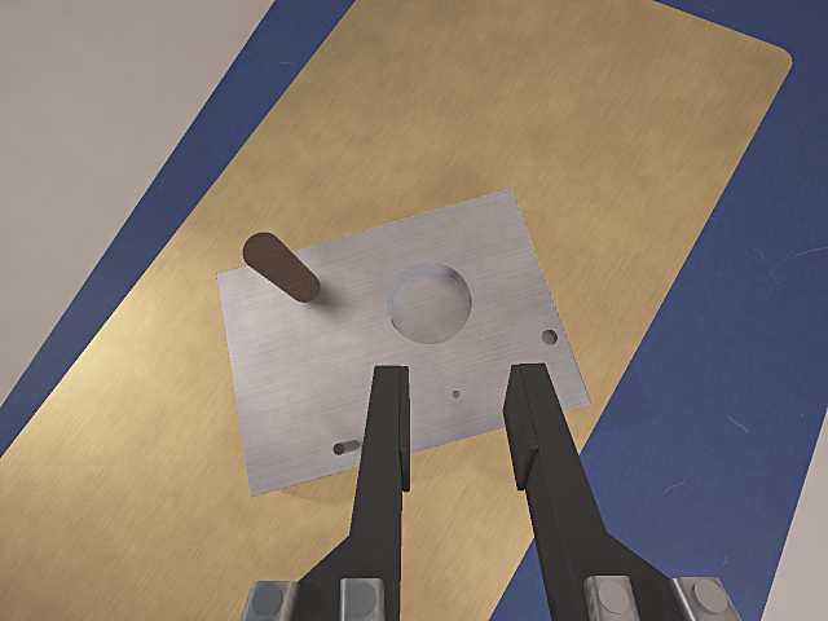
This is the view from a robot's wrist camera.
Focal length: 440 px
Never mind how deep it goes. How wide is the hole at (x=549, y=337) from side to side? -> 0.9 cm
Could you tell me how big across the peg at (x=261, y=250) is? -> 2.0 cm
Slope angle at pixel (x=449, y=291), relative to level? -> 0°
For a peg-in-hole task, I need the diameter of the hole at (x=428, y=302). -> 5.4 cm
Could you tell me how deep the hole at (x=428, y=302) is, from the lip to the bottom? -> 2.0 cm
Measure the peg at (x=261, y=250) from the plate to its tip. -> 6.5 cm
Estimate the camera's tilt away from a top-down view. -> 15°
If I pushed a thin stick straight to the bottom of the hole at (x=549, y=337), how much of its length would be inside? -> 0.9 cm
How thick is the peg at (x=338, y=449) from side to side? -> 0.6 cm
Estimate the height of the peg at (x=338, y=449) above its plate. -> 3.5 cm
